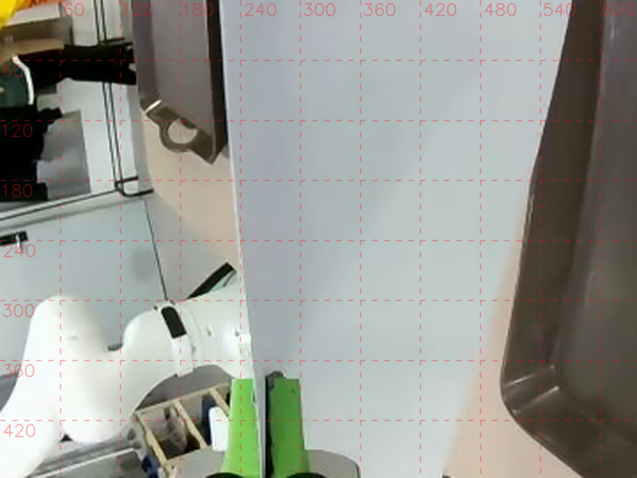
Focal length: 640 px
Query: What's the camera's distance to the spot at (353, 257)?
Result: 0.151 m.
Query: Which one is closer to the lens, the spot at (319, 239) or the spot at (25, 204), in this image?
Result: The spot at (319, 239).
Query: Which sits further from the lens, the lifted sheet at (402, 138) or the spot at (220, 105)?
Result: The spot at (220, 105).
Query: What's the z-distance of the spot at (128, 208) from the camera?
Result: 4.579 m.
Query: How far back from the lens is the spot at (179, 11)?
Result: 0.729 m.
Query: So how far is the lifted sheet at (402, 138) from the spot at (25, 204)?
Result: 4.553 m.
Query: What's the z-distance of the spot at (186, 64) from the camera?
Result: 0.748 m.
